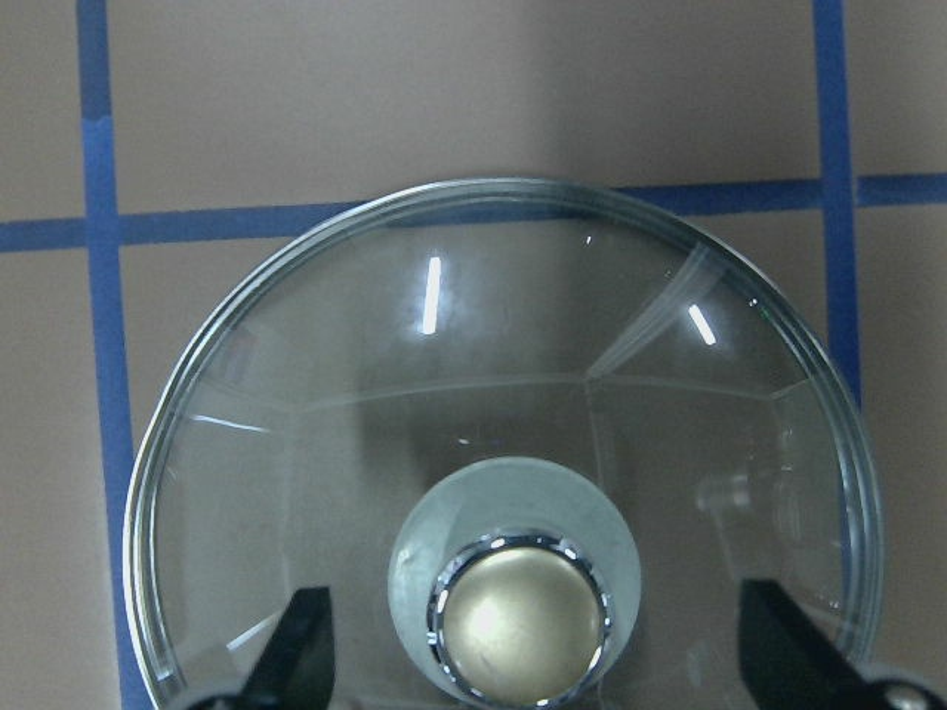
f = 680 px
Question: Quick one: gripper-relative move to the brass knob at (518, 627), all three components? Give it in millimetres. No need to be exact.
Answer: left: 3 / down: 6 / back: 1

